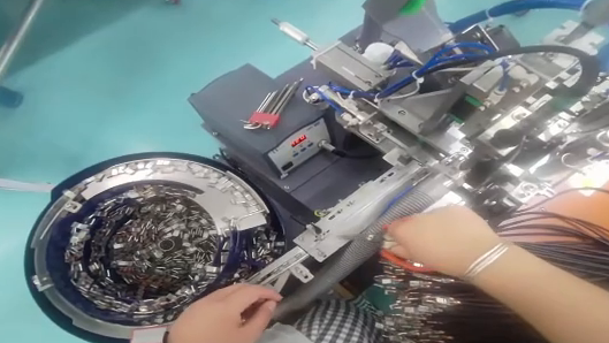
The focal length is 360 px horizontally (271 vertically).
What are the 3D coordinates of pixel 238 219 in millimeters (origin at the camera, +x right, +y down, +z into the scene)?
(-75, 74, 418)

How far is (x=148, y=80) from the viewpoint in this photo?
59.96 inches

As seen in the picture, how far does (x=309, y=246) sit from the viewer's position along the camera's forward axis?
434 mm

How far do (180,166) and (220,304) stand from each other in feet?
0.76

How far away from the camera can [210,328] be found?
0.983 feet

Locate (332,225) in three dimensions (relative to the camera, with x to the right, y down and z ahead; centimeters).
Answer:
(3.5, 9.1, 44.6)

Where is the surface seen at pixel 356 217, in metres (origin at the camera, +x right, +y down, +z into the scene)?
(0.065, 0.077, 0.445)

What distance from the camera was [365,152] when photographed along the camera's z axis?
59.2cm

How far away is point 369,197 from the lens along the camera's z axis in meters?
0.46

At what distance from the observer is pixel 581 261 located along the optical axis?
1.309ft

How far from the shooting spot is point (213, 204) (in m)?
0.43

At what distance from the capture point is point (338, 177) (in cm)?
61.1

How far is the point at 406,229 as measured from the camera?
32.8cm
